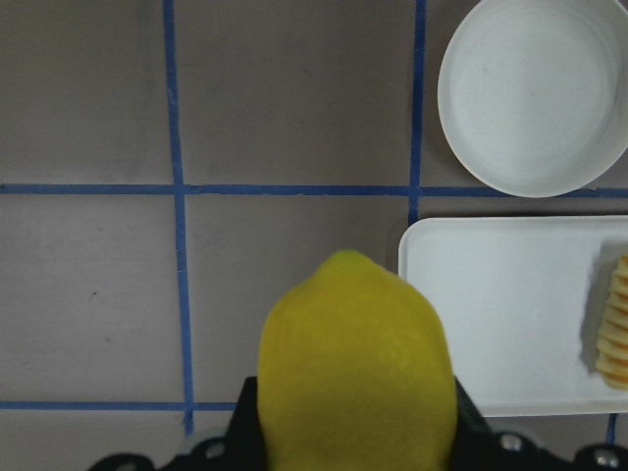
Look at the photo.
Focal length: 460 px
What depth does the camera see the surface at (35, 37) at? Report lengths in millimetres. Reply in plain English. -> In camera coordinates, the surface at (35, 37) has a depth of 429 millimetres.
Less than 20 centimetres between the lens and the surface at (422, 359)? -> Yes.
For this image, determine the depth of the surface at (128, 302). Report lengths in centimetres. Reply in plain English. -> The range from the camera to the surface at (128, 302) is 48.0 centimetres.
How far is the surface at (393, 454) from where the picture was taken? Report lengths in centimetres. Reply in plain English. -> The distance between the lens and the surface at (393, 454) is 12.4 centimetres.
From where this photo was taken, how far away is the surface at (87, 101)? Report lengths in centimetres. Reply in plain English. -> The estimated depth of the surface at (87, 101) from the camera is 44.1 centimetres.
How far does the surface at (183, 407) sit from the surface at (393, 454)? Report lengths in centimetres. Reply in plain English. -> The segment joining the surface at (393, 454) and the surface at (183, 407) has a length of 43.6 centimetres.
